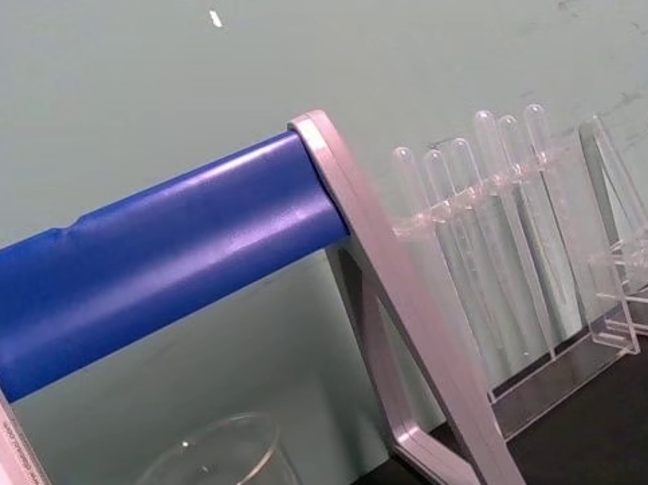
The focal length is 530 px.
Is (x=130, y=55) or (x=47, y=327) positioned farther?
(x=130, y=55)

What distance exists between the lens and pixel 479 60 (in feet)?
1.721

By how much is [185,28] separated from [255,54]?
58mm

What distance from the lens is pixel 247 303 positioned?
45.0 centimetres

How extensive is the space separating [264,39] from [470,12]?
21.0 centimetres

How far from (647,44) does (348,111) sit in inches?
15.25

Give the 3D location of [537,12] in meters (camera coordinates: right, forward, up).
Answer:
(0.222, 0.542, 0.240)

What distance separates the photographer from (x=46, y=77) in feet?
1.326

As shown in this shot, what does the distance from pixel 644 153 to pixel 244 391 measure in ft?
1.731

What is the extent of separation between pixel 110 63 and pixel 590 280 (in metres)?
0.485

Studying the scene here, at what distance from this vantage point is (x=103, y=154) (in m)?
0.423

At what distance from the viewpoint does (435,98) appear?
512 mm

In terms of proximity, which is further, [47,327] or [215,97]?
[215,97]

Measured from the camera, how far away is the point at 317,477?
1.593ft

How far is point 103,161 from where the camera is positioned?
1.387ft

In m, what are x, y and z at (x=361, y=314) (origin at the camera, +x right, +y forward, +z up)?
(0.030, 0.413, -0.057)

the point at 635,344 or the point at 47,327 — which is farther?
the point at 635,344

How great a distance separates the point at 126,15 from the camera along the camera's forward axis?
416 millimetres

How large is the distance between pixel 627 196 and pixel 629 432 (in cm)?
30.0

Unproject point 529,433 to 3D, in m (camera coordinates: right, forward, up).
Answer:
(0.174, 0.431, -0.162)

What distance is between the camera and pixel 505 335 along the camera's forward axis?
51.6 centimetres
